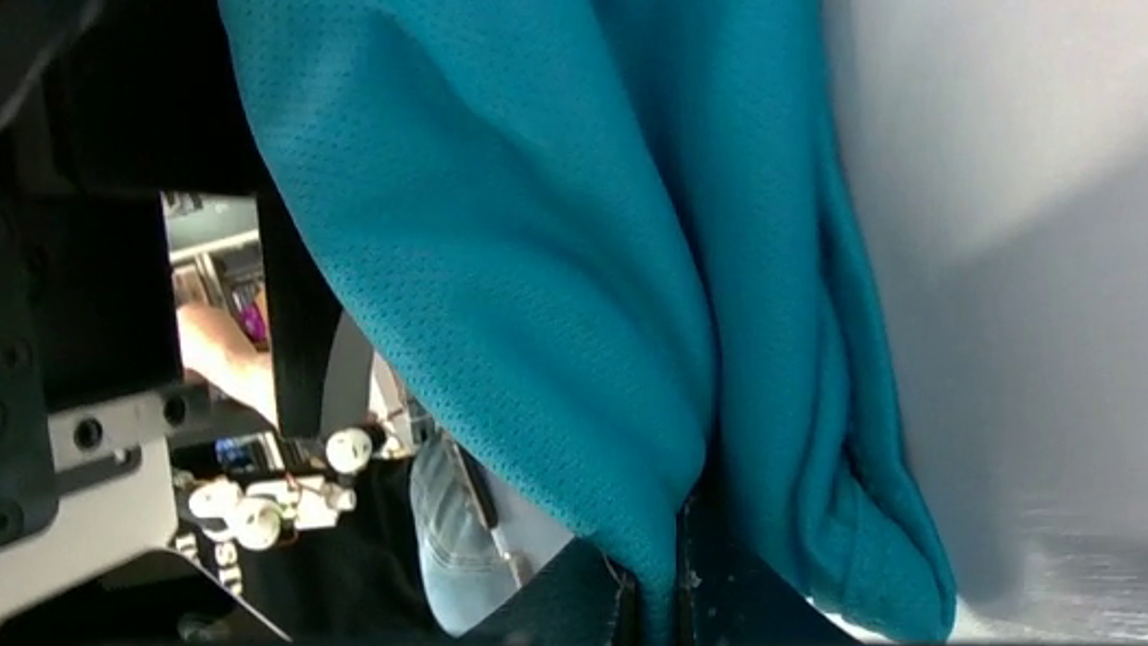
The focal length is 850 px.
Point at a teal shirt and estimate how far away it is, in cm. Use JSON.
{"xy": [525, 168], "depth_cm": 10.5}
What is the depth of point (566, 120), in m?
0.104
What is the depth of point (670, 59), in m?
0.113
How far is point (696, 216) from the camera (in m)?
0.117
